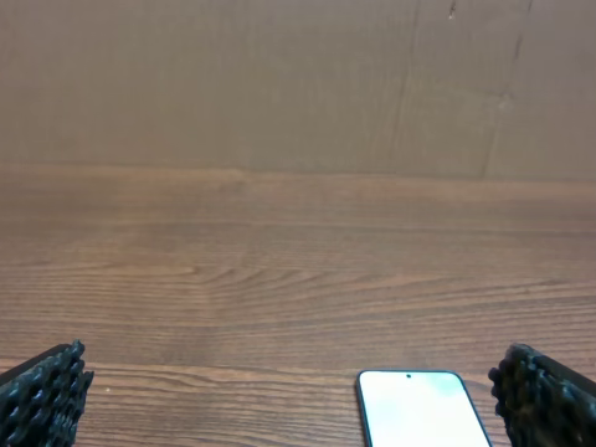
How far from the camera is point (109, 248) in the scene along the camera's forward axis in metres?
0.42

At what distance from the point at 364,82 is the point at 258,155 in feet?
0.61

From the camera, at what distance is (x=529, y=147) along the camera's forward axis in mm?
625

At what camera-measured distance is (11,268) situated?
0.38 m

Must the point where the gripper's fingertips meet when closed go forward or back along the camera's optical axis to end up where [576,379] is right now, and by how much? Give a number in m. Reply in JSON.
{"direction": "back", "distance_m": 0.017}

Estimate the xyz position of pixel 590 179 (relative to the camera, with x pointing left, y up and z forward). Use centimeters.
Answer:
(-46.0, 6.9, 65.3)

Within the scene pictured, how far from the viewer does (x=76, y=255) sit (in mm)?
408

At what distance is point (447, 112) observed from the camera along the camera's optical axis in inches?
23.46

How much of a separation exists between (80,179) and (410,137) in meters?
0.49

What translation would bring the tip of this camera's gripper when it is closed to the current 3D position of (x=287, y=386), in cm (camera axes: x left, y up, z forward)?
(0.2, -8.3, 19.4)

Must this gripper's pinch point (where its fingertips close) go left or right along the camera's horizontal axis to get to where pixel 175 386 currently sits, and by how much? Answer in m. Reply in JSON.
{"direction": "left", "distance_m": 0.081}

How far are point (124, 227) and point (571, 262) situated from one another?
1.632 feet

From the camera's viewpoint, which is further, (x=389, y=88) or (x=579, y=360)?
(x=389, y=88)

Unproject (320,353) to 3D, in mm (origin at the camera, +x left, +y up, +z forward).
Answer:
(-18, -102, 317)

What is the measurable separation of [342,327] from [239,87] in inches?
14.99

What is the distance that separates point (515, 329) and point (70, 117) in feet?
2.05

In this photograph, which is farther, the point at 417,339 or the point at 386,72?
the point at 386,72

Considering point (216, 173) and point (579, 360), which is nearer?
point (579, 360)

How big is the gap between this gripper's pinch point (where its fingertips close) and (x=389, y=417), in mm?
207

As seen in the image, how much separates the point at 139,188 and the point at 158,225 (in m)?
0.11

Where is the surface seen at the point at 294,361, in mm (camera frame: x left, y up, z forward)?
(3, -106, 308)

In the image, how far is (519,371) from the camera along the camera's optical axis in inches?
3.54

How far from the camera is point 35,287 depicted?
362 millimetres

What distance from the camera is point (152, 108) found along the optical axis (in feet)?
1.90

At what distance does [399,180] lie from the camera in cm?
61.3

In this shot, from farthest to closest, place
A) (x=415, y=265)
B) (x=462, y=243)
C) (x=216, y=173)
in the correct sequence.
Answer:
1. (x=216, y=173)
2. (x=462, y=243)
3. (x=415, y=265)

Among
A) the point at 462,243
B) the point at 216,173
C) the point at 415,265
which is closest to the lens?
the point at 415,265
